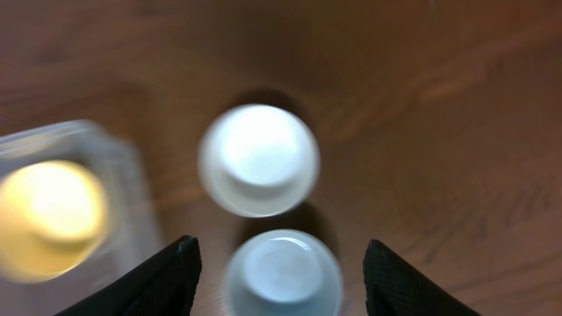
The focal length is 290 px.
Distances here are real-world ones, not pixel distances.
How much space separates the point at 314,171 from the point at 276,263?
4.68 inches

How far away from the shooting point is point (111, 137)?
1.155 ft

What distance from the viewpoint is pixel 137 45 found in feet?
1.19

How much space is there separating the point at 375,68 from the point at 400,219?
189mm

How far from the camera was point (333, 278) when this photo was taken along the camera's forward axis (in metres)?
0.33

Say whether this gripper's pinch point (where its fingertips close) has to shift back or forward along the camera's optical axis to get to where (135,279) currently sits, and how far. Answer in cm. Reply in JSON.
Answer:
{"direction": "back", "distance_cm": 2.5}

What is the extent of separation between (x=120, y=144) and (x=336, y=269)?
303 millimetres

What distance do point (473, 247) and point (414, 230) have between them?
74 mm

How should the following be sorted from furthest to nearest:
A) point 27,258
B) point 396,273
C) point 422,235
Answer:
point 422,235, point 27,258, point 396,273

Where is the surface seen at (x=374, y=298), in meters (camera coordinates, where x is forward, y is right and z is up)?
(0.090, 0.030, -0.045)

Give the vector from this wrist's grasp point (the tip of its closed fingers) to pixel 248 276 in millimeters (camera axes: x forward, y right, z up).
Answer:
(241, -35, -106)

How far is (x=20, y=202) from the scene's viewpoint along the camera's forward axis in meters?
0.28

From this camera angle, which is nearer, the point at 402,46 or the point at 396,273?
the point at 396,273

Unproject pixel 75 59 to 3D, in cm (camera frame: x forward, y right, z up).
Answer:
(36.2, -26.1, 12.5)

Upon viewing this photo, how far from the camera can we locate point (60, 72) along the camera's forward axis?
360 millimetres

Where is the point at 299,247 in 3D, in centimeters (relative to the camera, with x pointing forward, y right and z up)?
(33.8, 2.5, -10.8)

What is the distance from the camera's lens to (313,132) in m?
0.35

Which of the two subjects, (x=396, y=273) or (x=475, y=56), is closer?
(x=396, y=273)

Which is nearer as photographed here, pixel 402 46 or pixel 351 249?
pixel 351 249

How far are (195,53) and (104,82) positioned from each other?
0.396 feet

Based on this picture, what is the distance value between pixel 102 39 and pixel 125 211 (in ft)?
0.73

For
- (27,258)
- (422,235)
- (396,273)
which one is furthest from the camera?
(422,235)

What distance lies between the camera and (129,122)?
0.35 meters

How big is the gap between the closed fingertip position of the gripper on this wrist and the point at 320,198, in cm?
25.6

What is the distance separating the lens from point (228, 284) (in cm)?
30.5

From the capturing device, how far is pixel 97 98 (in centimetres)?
35.7

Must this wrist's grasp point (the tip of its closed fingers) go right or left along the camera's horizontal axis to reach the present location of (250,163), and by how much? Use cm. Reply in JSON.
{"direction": "left", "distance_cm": 3.3}
